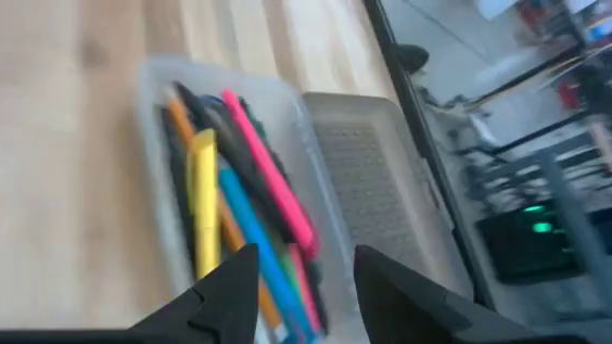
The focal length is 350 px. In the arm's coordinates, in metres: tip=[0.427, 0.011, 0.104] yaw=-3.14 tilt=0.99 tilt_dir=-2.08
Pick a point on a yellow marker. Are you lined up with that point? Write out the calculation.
Yellow marker: pixel (203, 195)
Spot straight below the gripper: (162, 308)
Error right in the picture ≈ 0.005 m
Error up in the picture ≈ 0.060 m
Picture right, in the arm's axes = (cos(yaw), sin(yaw)) = (cos(-3.14), sin(-3.14)) = (-1.000, -0.002)
Picture up, in the arm's axes = (-sin(yaw), cos(yaw)) = (0.002, -1.000)
Move = error right × picture right + error up × picture up = 0.005 × (-1.000, -0.002) + 0.060 × (0.002, -1.000) = (-0.005, -0.060) m
Goal = tip + move = (0.427, 0.011) + (-0.005, -0.060) = (0.422, -0.049) m
Distance to move = √((-0.005)² + (-0.060)²) = 0.060 m
Lined up (within 0.02 m)? 0.060 ≥ 0.02, so no
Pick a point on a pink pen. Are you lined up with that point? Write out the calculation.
Pink pen: pixel (271, 175)
Spot straight below the gripper: (162, 308)
Error right in the picture ≈ 0.055 m
Error up in the picture ≈ 0.092 m
Picture right, in the arm's axes = (cos(yaw), sin(yaw)) = (cos(-3.14), sin(-3.14)) = (-1.000, -0.002)
Picture up, in the arm's axes = (-sin(yaw), cos(yaw)) = (0.002, -1.000)
Move = error right × picture right + error up × picture up = 0.055 × (-1.000, -0.002) + 0.092 × (0.002, -1.000) = (-0.055, -0.092) m
Goal = tip + move = (0.427, 0.011) + (-0.055, -0.092) = (0.372, -0.081) m
Distance to move = √((-0.055)² + (-0.092)²) = 0.107 m
Lined up (within 0.02 m)? 0.107 ≥ 0.02, so no
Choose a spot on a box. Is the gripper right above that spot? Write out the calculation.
Box: pixel (155, 80)
Spot straight below the gripper: (162, 308)
Error right in the picture ≈ -0.028 m
Error up in the picture ≈ 0.155 m
Picture right, in the arm's axes = (cos(yaw), sin(yaw)) = (cos(-3.14), sin(-3.14)) = (-1.000, -0.002)
Picture up, in the arm's axes = (-sin(yaw), cos(yaw)) = (0.002, -1.000)
Move = error right × picture right + error up × picture up = -0.028 × (-1.000, -0.002) + 0.155 × (0.002, -1.000) = (0.028, -0.155) m
Goal = tip + move = (0.427, 0.011) + (0.028, -0.155) = (0.455, -0.144) m
Distance to move = √(0.028² + (-0.155)²) = 0.158 m
Lined up (within 0.02 m)? 0.158 ≥ 0.02, so no
